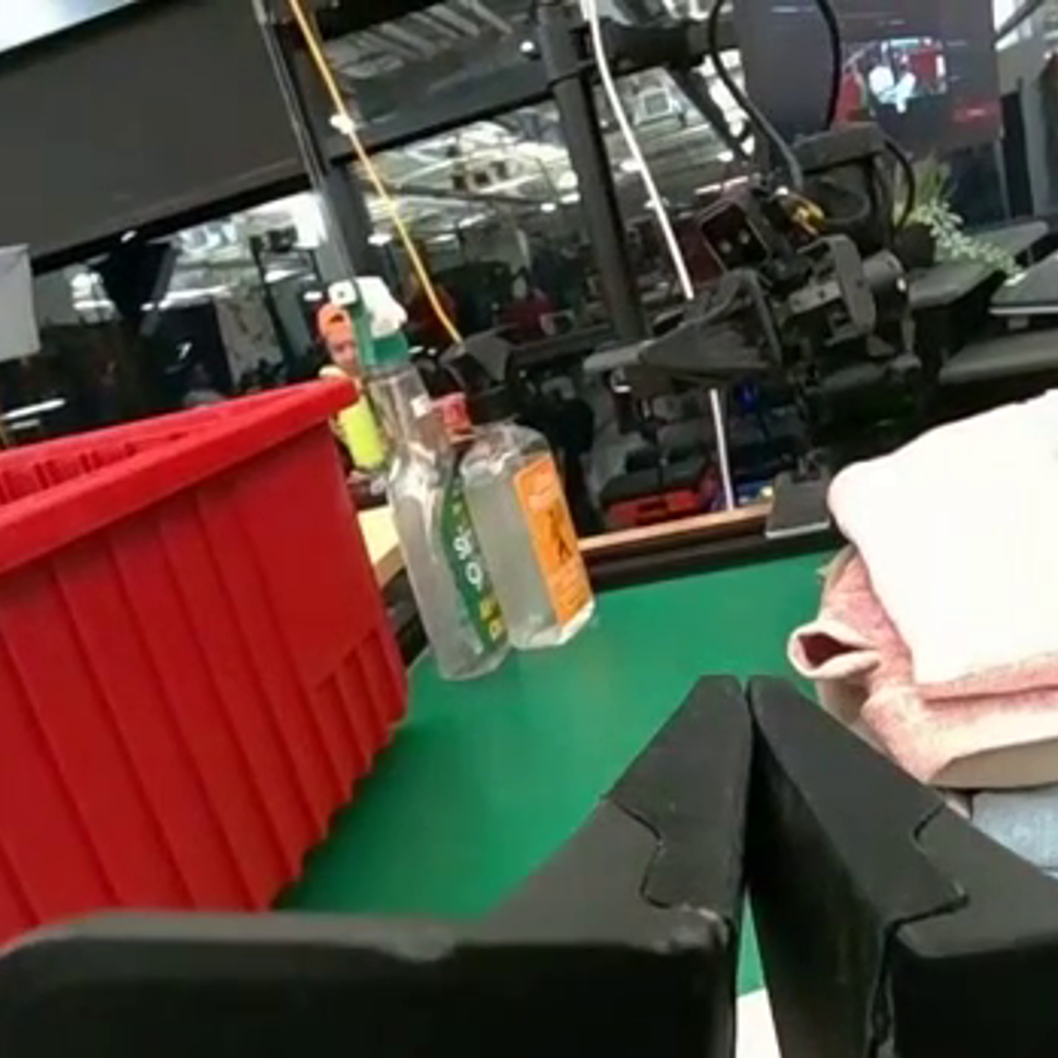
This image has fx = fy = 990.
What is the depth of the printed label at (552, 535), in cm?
73.5
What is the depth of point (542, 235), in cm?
351.6
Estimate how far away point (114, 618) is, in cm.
35.3
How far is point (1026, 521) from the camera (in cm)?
37.7
